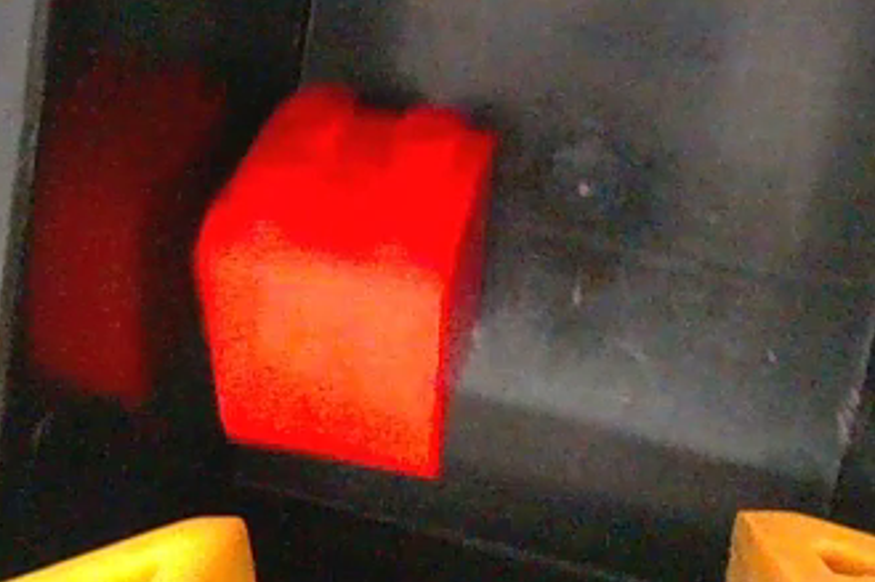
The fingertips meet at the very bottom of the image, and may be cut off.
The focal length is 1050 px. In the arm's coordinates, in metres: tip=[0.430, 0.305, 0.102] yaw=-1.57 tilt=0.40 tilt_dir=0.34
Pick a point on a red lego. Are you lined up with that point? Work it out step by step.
Red lego: at (336, 259)
Where the gripper would land: (549, 356)
Gap right in the picture ~ -0.024 m
Gap up in the picture ~ 0.022 m
Picture right, in the arm's axes = (cos(yaw), sin(yaw)) = (cos(-1.57), sin(-1.57)) = (0.001, -1.000)
Picture up, in the arm's axes = (-sin(yaw), cos(yaw)) = (1.000, 0.001)
Move = gap right * picture right + gap up * picture up = -0.024 * (0.001, -1.000) + 0.022 * (1.000, 0.001) = (0.022, 0.024) m
Goal = tip + move = (0.430, 0.305) + (0.022, 0.024) = (0.452, 0.329) m
Distance to move = sqrt(0.022**2 + 0.024**2) = 0.033 m
Lined up (within 0.02 m)? 0.033 >= 0.02, so no
